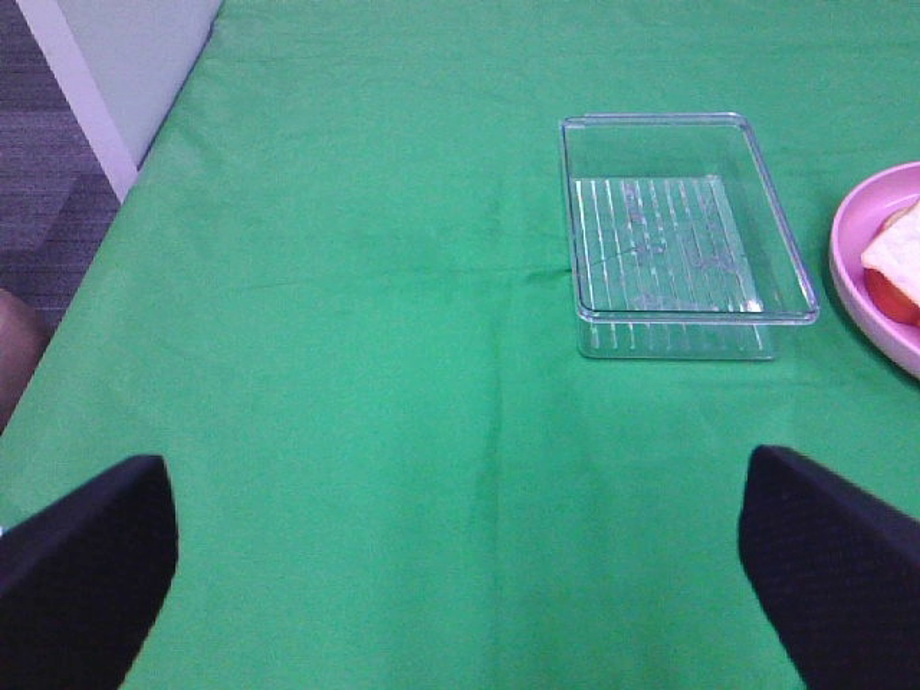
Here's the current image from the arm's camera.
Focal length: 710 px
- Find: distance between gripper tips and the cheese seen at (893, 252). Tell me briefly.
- Looks like 444 mm.
